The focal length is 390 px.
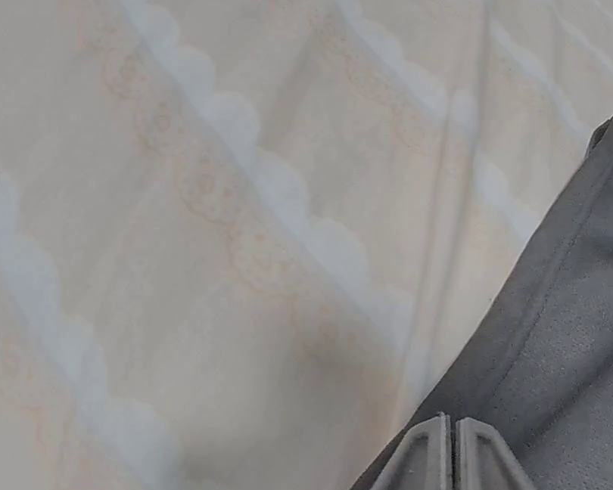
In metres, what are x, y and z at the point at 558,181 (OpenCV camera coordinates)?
(0.110, -0.029, 0.148)

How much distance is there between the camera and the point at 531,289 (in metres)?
0.125

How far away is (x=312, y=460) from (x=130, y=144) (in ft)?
0.363

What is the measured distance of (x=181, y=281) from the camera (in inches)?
4.64

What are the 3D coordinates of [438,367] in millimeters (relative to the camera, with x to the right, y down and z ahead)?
(39, 39, 116)

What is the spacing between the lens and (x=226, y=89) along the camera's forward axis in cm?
14.0

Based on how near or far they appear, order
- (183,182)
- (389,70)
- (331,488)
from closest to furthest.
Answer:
(331,488), (183,182), (389,70)

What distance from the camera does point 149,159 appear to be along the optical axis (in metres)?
0.129

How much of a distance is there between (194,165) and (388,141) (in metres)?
0.068

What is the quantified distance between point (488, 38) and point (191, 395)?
201mm

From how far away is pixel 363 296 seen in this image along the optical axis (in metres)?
0.122

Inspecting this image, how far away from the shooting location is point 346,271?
124mm

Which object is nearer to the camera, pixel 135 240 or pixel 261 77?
pixel 135 240

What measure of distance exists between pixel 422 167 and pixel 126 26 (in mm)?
130

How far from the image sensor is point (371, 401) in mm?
112

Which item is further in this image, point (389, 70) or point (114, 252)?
point (389, 70)

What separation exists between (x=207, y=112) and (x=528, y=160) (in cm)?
13.0

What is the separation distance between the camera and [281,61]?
0.148 metres

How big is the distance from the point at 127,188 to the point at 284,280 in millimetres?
57

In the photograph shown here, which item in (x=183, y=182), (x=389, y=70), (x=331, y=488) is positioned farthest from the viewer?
(x=389, y=70)

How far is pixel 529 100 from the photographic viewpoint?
0.531 feet

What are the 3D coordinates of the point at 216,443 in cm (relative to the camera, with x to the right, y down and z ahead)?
(-2.7, 5.3, 10.5)

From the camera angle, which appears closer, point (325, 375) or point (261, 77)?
point (325, 375)
